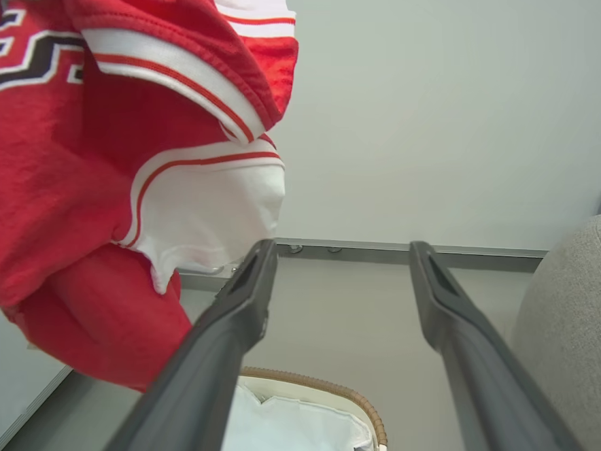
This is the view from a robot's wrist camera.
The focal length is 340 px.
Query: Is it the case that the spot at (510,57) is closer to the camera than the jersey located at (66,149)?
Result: no
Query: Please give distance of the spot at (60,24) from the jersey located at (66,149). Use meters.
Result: approx 0.054 meters
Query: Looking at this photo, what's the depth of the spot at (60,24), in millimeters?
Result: 149 millimeters from the camera.
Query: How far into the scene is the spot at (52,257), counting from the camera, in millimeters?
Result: I'd say 162 millimeters.
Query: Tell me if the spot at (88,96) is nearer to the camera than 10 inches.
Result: yes
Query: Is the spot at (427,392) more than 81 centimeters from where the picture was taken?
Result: no
